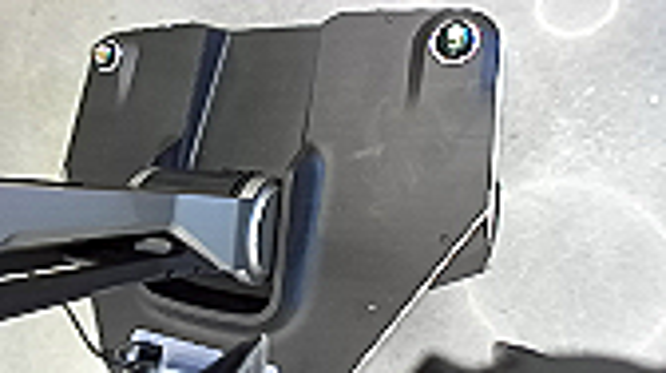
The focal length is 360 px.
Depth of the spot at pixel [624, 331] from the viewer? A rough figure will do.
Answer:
About 60 centimetres from the camera.
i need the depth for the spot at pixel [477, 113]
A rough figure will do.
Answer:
Depth: 41 centimetres.
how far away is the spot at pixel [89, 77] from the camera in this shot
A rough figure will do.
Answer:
Depth: 59 centimetres.
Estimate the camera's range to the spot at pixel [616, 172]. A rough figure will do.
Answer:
It's about 61 centimetres away.
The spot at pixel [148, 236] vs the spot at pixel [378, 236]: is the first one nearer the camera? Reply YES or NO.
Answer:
YES
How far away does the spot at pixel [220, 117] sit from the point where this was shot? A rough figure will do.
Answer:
The camera is 54 centimetres from the spot at pixel [220, 117].
